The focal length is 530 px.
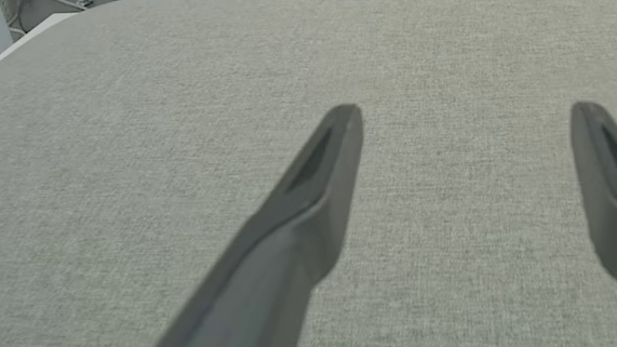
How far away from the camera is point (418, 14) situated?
337 mm

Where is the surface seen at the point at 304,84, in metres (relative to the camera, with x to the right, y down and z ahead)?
(-0.002, -0.051, 0.307)

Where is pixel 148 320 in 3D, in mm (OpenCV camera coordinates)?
(-58, 54, 229)

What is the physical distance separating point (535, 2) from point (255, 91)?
18.9 cm

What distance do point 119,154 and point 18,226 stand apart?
5.3 centimetres

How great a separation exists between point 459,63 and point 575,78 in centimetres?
6.5

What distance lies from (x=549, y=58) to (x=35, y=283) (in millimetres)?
264

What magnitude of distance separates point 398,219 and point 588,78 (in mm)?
130

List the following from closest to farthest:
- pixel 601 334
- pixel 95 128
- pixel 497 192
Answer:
pixel 601 334, pixel 497 192, pixel 95 128

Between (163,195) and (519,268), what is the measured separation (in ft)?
0.55

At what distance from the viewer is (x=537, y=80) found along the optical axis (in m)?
0.26

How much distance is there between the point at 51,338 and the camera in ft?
0.78

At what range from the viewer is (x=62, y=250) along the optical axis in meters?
0.27

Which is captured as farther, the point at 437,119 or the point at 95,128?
the point at 95,128

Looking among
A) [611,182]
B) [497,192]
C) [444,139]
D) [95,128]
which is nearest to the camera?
[611,182]

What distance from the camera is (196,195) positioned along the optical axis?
0.27 metres

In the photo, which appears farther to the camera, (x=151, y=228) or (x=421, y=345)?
(x=151, y=228)

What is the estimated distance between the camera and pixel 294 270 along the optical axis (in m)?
0.08

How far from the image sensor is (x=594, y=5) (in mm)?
299

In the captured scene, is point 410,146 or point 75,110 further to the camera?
point 75,110

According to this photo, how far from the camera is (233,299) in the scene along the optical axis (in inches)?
2.85

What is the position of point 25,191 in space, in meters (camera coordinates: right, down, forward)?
(-0.137, 0.007, 0.305)

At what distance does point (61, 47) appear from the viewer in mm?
434
